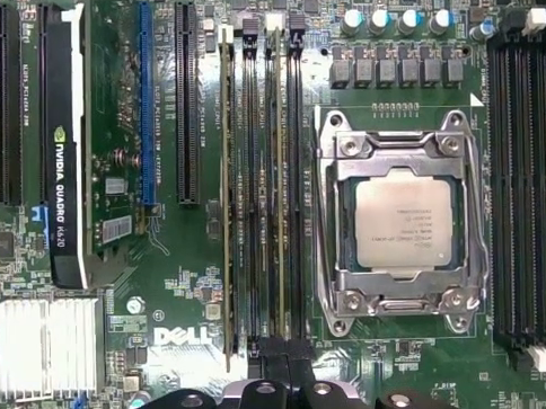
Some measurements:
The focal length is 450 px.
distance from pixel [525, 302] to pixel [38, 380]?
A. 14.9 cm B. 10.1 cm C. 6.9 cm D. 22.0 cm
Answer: D
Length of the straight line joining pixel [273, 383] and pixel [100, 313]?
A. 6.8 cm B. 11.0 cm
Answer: B
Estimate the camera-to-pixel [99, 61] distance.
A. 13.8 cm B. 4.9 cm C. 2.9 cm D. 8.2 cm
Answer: A
